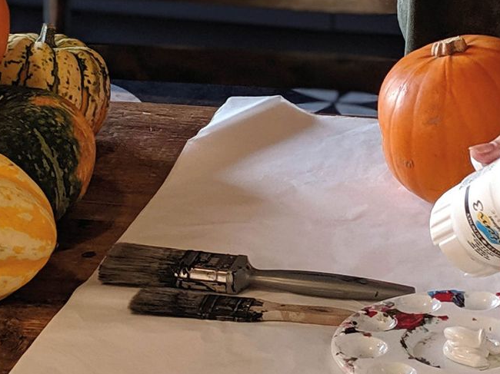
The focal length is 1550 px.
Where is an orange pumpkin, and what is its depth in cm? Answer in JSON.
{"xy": [453, 107], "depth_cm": 122.4}
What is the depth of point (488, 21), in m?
1.563
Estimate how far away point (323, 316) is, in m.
1.045
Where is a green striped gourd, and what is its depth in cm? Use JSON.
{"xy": [7, 135], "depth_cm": 115.1}
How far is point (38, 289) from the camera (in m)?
1.091
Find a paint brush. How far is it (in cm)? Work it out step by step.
Pixel: (228, 273)
Edge pixels: (101, 262), (411, 292)
Apparent size = sqrt((411 - 101)^2 + (292 - 262)^2) = 311 px
True size ≈ 21.9 cm
Distance = focal length * true size / apparent size = 1550 * 21.9 / 311 = 109.1 cm
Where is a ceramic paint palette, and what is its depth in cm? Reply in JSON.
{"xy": [430, 372], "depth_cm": 96.8}
